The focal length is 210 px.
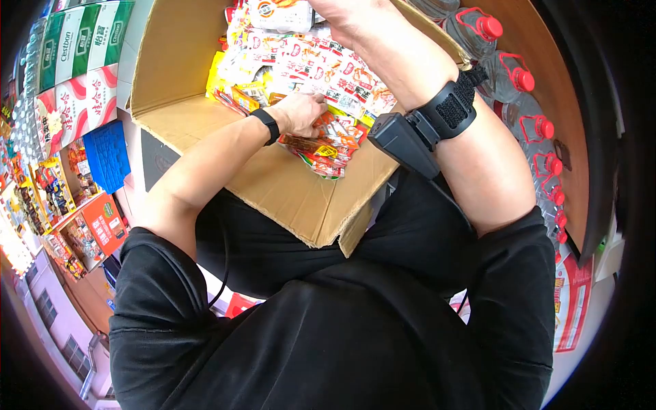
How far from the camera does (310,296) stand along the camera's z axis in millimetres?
234

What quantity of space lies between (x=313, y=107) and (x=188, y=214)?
316mm

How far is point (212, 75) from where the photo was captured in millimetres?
531

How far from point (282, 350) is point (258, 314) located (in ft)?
0.246

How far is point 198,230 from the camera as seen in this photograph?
1.246 ft

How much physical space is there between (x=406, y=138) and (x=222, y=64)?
0.517 m

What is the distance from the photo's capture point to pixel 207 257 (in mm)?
366

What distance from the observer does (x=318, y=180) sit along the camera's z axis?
1.742 ft

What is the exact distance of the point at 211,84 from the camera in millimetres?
547

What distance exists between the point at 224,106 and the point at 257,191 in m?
0.354

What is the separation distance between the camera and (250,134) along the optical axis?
31.3cm

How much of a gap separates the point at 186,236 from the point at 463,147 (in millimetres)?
293

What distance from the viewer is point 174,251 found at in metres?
0.169

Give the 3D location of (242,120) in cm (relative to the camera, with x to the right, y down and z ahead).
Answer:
(-11.8, -11.4, 34.1)

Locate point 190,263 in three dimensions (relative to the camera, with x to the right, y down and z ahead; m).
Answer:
(-0.126, 0.082, 0.184)

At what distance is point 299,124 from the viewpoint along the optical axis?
408mm

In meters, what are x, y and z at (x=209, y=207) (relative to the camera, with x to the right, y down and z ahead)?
(-0.203, 0.044, 0.386)
